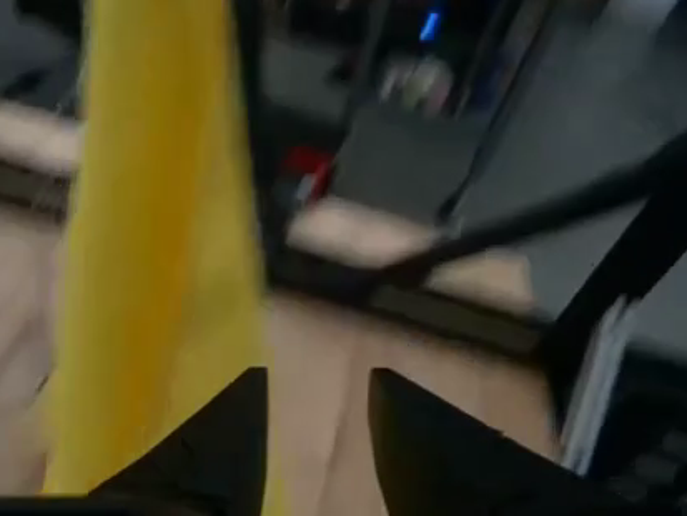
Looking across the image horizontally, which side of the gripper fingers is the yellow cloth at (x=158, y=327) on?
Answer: left
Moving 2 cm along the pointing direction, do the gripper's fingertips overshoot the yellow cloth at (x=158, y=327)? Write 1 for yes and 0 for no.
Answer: 0
